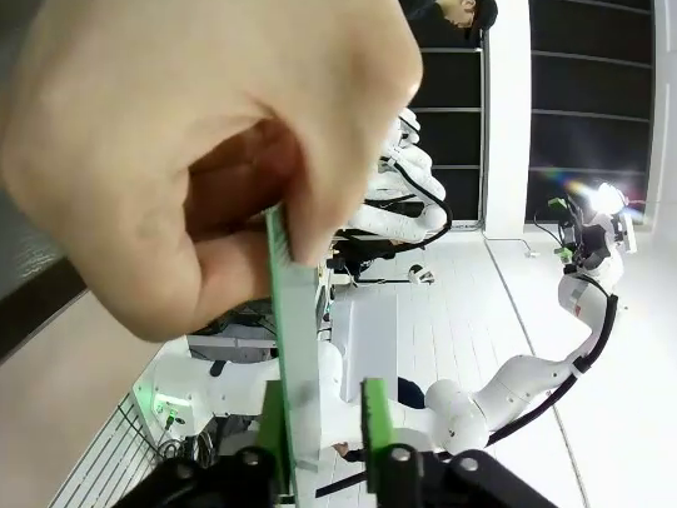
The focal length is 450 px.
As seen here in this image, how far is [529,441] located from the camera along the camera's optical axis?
265.1cm

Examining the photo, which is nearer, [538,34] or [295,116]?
[295,116]

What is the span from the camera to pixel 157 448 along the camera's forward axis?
2.810 ft

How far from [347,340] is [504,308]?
2.915m

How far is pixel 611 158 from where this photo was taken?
18.190 ft

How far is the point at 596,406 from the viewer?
2.839 meters

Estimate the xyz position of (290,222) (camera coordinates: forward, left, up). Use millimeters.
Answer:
(124, 13, 9)

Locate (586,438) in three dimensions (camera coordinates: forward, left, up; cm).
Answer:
(258.1, -170.2, -124.7)

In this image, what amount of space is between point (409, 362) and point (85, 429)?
363.0 centimetres

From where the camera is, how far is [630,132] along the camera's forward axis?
5.311m

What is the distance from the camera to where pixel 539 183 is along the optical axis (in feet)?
19.665

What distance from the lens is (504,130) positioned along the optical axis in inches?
230.05

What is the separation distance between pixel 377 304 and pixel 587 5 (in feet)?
17.479

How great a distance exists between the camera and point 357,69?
3.82 inches

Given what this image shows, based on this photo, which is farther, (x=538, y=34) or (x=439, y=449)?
(x=538, y=34)

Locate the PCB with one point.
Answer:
(290, 334)

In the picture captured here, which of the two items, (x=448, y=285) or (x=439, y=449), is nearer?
(x=439, y=449)

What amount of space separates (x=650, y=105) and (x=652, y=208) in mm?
1465
